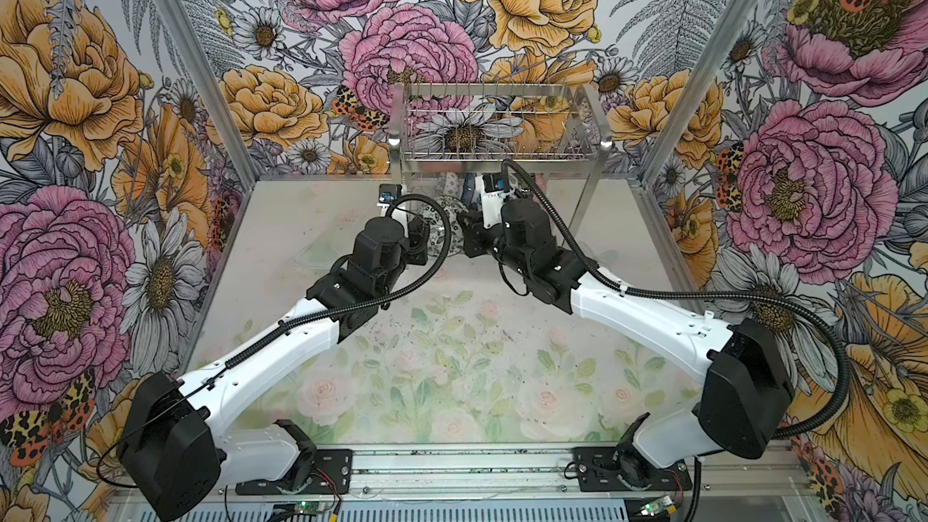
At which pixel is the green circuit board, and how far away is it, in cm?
(303, 506), 71.5 cm
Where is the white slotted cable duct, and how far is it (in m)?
(579, 516), 0.719 m
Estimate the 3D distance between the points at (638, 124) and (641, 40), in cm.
25.3
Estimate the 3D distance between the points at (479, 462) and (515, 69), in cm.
85.6
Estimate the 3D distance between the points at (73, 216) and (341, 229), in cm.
56.0
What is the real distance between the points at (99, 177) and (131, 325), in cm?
27.9
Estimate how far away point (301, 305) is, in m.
0.537
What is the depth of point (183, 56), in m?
0.921
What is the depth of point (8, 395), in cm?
54.9
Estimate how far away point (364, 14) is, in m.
0.909
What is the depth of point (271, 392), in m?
0.837
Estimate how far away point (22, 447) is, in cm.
56.8
